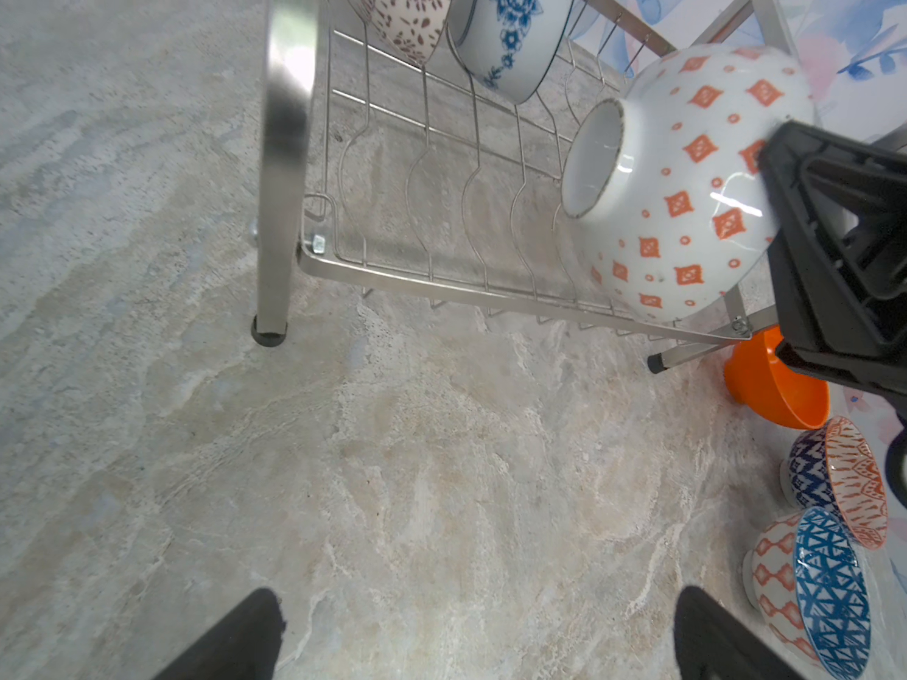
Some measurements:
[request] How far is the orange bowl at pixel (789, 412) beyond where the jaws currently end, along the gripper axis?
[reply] 242mm or so.
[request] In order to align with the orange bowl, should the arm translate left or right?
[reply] Right, as far as I can tell.
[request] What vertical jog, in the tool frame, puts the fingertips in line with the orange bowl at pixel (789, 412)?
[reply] The gripper should go 103mm down.
